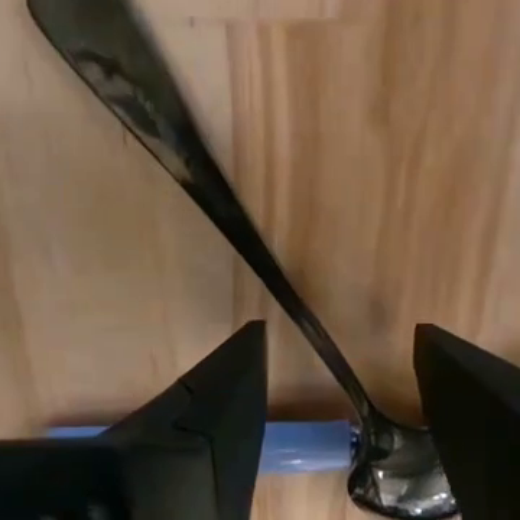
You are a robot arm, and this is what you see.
**Which way, right or left, should you tell someone standing behind the camera and facing the same way to turn so the black spoon at pixel (397, 484) is straight ahead?**
right

**Which side of the pale blue handle at pixel (305, 447) needs a block so the black spoon at pixel (397, 484) can't slide sideways into it, left or right, from the camera's view?**
right

